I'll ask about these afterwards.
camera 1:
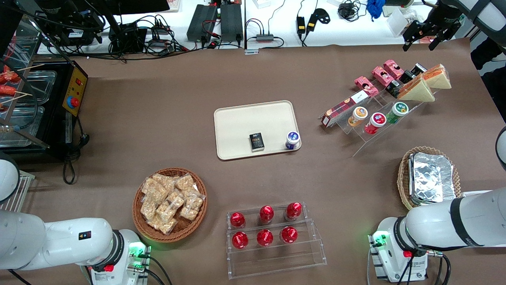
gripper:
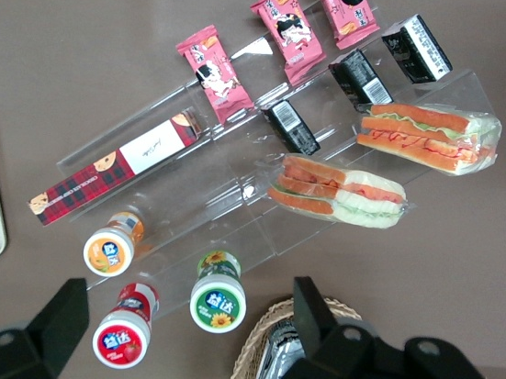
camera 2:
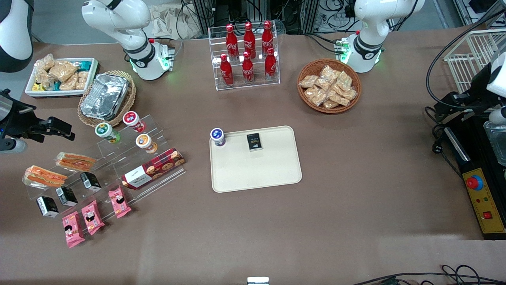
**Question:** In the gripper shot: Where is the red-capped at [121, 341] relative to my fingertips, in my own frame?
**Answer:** Left by 85 millimetres, down by 152 millimetres, forward by 177 millimetres

